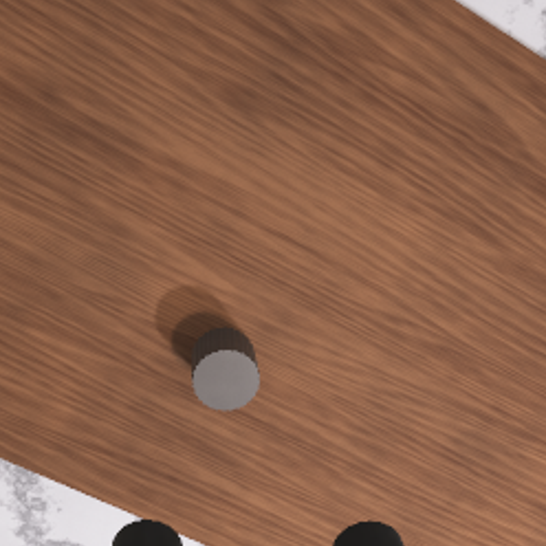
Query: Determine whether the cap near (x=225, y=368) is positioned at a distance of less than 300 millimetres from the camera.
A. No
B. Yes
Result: A. No
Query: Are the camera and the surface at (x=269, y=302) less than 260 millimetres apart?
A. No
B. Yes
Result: A. No
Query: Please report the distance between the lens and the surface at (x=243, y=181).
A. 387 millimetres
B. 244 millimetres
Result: A. 387 millimetres
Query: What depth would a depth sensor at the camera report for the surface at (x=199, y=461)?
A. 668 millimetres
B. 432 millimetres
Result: B. 432 millimetres
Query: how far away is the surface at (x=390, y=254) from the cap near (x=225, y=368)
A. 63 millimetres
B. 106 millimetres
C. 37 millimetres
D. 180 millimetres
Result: B. 106 millimetres
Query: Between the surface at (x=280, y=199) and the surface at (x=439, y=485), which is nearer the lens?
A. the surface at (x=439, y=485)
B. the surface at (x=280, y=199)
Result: B. the surface at (x=280, y=199)
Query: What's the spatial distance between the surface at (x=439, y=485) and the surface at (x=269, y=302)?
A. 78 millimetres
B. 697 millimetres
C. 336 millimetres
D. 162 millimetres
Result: D. 162 millimetres
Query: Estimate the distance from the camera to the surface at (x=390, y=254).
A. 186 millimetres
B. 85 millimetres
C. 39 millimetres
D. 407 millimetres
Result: D. 407 millimetres
